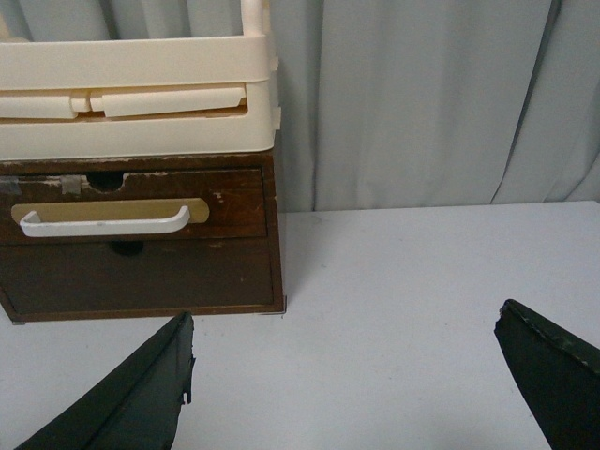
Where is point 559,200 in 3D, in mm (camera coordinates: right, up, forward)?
(503, 57, 719)

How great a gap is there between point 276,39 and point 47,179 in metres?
0.356

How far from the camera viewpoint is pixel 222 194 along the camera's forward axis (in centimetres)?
38.9

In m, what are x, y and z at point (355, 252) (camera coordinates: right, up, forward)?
(0.088, -0.037, 0.598)

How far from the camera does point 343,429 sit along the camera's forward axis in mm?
350

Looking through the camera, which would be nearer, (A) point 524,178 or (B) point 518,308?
(B) point 518,308

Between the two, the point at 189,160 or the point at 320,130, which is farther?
the point at 320,130

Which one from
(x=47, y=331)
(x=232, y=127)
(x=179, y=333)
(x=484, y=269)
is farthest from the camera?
(x=484, y=269)

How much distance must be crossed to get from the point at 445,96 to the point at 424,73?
0.053 meters

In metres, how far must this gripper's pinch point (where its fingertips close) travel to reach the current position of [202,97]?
0.292

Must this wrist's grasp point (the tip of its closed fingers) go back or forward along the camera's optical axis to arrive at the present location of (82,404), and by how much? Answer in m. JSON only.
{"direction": "back", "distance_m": 0.032}

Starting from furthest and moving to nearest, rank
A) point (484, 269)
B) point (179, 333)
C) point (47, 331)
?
point (484, 269)
point (47, 331)
point (179, 333)

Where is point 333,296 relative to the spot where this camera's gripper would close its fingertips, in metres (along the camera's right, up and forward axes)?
(0.037, -0.069, 0.407)

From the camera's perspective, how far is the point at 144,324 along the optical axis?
1.524 feet

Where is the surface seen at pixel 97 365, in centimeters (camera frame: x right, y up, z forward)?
(-22.6, -15.1, 41.3)

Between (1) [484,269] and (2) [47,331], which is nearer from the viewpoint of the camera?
(2) [47,331]

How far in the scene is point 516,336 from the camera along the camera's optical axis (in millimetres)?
91

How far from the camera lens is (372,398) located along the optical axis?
0.377m

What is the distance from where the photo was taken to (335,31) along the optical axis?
525mm

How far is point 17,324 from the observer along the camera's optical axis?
1.527 ft

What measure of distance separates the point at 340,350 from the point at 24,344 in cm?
37.4

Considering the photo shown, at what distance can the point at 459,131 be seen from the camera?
623mm

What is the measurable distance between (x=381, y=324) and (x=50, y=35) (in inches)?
23.29

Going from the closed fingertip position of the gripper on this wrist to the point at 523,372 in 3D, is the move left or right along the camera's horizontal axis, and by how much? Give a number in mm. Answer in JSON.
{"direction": "right", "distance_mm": 46}

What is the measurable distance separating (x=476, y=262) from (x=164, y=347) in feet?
1.892

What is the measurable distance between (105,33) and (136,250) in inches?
12.90

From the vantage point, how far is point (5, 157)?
355mm
